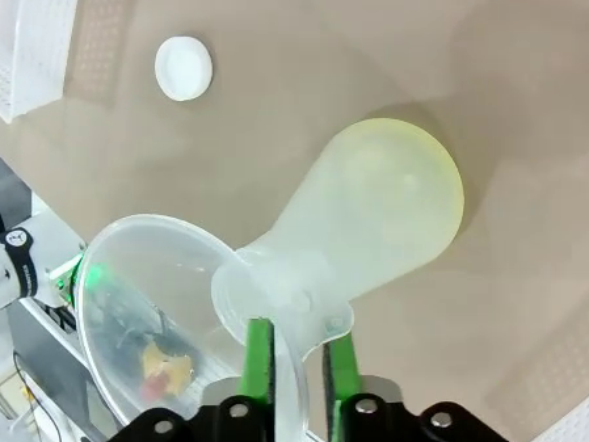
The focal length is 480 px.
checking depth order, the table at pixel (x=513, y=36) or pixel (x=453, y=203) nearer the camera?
The table at pixel (x=513, y=36).
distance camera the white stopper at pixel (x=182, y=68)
37.1 centimetres.
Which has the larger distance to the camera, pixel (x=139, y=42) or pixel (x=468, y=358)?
Pixel (x=139, y=42).
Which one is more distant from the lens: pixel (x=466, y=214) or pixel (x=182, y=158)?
Pixel (x=182, y=158).
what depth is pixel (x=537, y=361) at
30.6 centimetres.
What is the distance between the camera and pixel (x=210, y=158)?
39.8 centimetres.
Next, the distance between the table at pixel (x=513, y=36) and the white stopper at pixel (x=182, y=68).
25.4 centimetres.
